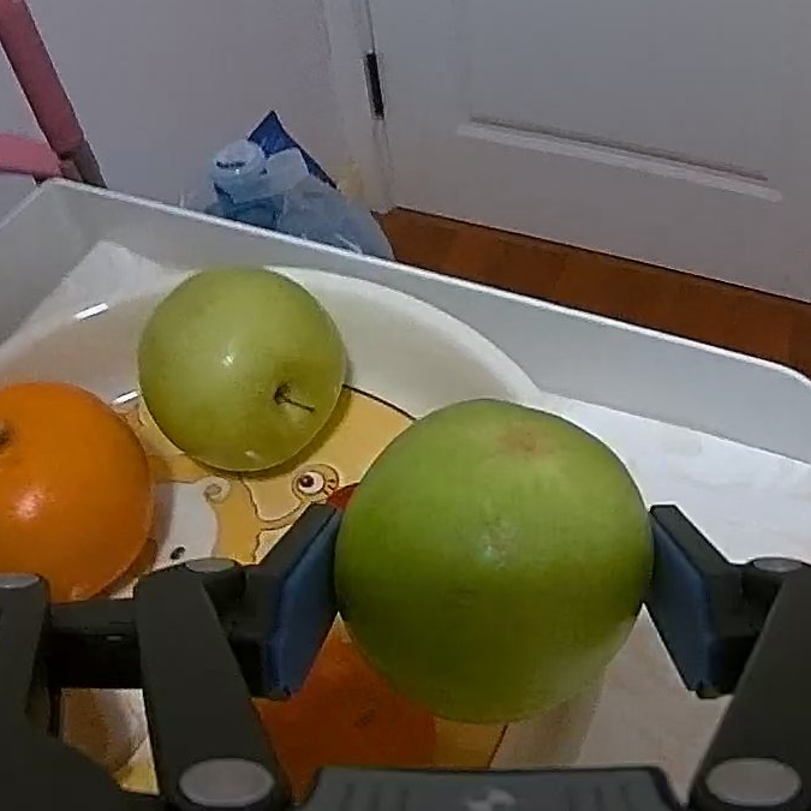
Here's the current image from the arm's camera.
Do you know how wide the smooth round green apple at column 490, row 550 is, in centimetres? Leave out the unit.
4.4
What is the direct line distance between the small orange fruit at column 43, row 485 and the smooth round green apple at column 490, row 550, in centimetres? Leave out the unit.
13.3
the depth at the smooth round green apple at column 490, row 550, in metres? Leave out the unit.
0.114
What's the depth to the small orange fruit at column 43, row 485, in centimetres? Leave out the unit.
19.3
